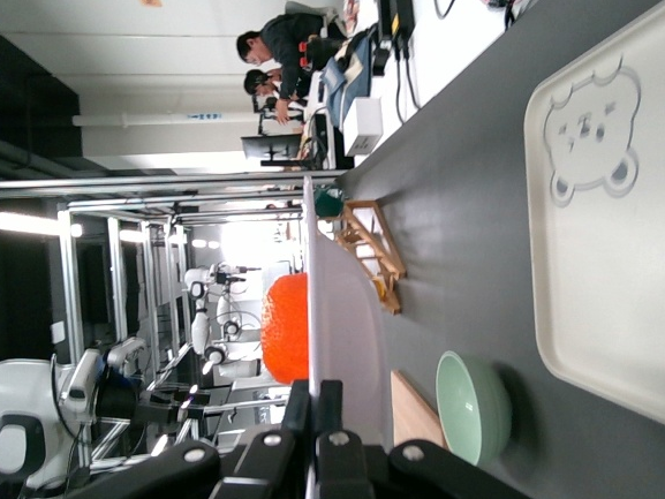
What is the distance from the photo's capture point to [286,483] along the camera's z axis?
4.11 inches

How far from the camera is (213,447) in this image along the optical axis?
0.117 meters

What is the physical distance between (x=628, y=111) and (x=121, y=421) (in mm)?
824

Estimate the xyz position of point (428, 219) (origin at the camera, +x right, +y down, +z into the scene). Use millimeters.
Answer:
(164, -51, 765)

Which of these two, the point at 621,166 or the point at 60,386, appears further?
the point at 60,386

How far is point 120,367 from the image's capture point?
73.3cm

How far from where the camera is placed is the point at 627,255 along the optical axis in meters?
0.326

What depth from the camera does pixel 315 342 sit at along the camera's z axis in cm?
16.6

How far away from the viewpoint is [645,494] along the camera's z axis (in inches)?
12.58

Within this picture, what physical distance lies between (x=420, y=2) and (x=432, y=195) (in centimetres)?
35.0

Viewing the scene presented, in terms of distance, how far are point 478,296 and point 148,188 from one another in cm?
111.4

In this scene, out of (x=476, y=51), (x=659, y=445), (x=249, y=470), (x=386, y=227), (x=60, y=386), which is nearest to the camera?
(x=249, y=470)

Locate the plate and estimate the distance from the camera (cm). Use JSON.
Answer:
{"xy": [340, 312], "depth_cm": 18.3}

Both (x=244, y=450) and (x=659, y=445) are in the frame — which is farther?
(x=659, y=445)

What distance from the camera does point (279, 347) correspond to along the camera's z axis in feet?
0.731

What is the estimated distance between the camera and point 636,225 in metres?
0.317

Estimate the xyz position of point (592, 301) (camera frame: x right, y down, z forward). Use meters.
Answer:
(0.216, 0.043, 0.365)

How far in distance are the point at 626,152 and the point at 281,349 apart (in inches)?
11.39
